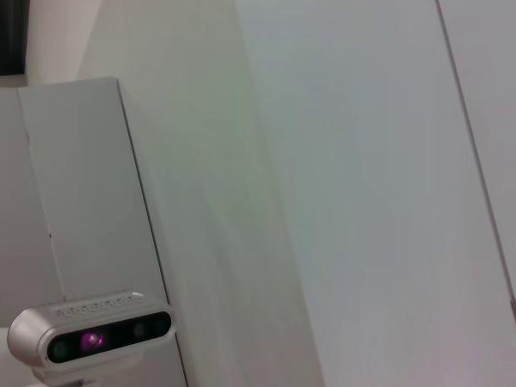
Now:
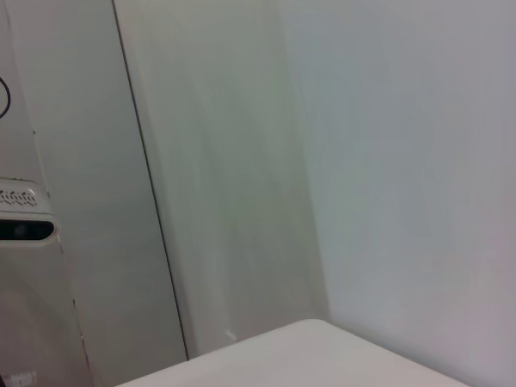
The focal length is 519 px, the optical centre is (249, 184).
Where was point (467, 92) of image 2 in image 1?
[431, 231]
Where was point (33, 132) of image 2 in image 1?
[51, 237]
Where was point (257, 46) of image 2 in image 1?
[256, 161]
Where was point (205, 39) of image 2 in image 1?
[210, 151]
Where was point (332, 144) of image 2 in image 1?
[324, 264]
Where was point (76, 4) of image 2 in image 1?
[92, 117]
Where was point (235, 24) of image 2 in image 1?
[235, 141]
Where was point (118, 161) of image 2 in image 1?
[131, 260]
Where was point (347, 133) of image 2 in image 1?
[336, 255]
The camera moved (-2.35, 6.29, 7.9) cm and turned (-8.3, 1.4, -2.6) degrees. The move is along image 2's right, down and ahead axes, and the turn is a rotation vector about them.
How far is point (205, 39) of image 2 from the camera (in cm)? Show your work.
Same point in image 1: (210, 151)
Lens distortion: small
Without the rotation = (210, 151) rotated by (8.3, -1.4, 2.6) degrees = (200, 72)
Shift in y = 72 - 39 = 33 px
Pixels from centre = 72 - 184 = -112 px
Depth = (focal length · move down - pixels from centre · move ahead) / shift = (519 · 6.29 - (-112) · 7.9) / 33 = (3264.51 - (-884.8)) / 33 = 4149.31 / 33 = 125.7 cm
